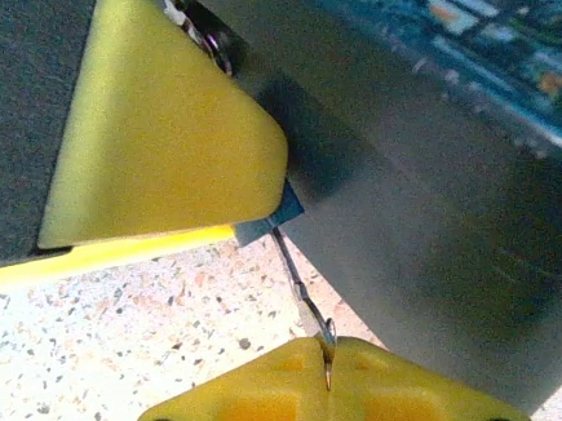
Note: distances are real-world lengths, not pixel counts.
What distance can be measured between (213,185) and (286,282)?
3.75 inches

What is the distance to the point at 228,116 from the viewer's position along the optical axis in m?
0.074

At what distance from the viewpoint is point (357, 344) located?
0.088 metres

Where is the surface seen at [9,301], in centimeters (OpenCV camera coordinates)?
(-9.9, 3.3, 19.5)

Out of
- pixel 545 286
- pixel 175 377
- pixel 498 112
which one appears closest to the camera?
pixel 498 112

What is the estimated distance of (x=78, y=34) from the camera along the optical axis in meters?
0.058

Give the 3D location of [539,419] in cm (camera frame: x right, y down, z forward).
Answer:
(6.6, 5.4, 12.7)

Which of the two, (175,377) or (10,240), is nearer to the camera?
(10,240)

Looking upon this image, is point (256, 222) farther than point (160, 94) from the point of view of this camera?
Yes

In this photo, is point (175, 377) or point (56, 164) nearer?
point (56, 164)

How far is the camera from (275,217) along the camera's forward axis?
8.9cm

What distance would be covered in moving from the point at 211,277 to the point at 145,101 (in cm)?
11.7

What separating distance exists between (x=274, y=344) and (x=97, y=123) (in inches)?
4.46

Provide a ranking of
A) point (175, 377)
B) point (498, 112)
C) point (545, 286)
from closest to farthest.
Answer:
point (498, 112), point (545, 286), point (175, 377)

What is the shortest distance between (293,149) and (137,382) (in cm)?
11.1

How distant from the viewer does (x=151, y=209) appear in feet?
0.211

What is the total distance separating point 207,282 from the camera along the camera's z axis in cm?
17.2

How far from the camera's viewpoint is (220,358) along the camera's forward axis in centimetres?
16.1

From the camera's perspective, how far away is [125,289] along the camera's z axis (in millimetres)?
181

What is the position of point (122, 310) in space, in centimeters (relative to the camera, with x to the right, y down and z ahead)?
(-5.4, 3.4, 17.9)

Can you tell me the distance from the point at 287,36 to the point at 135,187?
0.086 feet

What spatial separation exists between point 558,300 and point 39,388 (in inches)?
6.67

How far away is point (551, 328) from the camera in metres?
0.067
